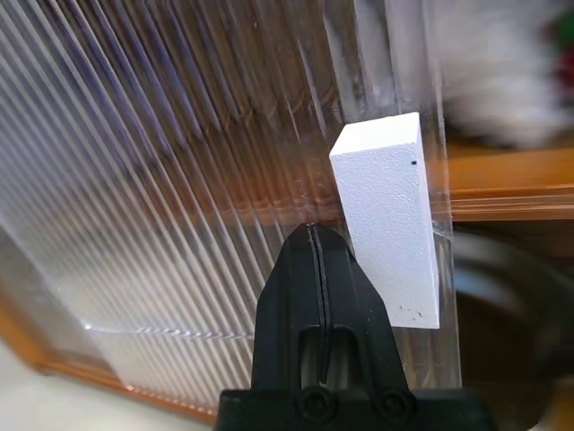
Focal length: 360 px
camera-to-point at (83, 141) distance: 0.165 meters
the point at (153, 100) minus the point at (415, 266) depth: 0.046 meters
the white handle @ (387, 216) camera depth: 0.081 meters
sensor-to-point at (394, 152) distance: 0.075 meters
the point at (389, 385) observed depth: 0.063 meters
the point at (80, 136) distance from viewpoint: 0.164 meters
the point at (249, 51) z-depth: 0.100 meters
